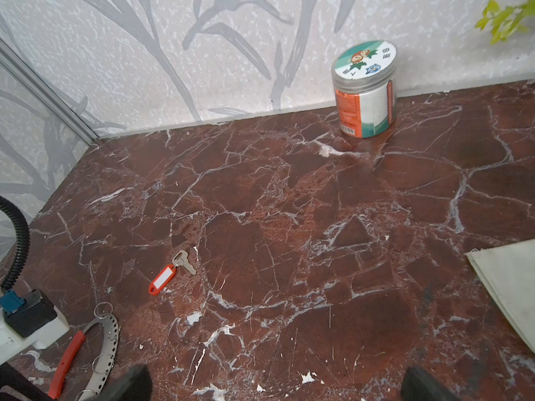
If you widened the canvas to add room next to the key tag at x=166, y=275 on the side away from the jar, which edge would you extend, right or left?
Left.

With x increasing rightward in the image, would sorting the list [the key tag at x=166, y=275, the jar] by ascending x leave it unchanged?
Yes.

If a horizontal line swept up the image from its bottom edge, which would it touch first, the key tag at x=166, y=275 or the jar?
The key tag.

